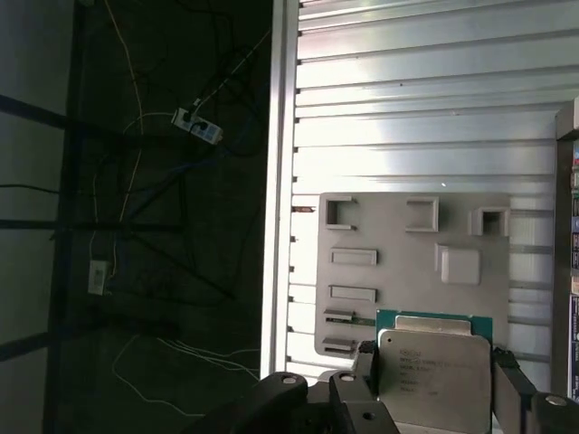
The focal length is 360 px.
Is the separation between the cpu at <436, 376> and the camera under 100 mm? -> nope
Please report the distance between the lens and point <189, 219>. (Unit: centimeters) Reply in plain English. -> The z-distance from the camera to point <189, 219> is 135.1 cm.
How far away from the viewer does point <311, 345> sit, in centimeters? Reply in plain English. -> Point <311, 345> lies at roughly 45.3 cm from the camera.
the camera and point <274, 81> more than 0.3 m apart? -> yep
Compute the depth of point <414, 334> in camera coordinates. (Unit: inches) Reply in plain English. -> Relative to the camera, point <414, 334> sits at a depth of 5.7 in.
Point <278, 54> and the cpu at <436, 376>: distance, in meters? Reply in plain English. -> Point <278, 54> and the cpu at <436, 376> are 0.447 m apart.
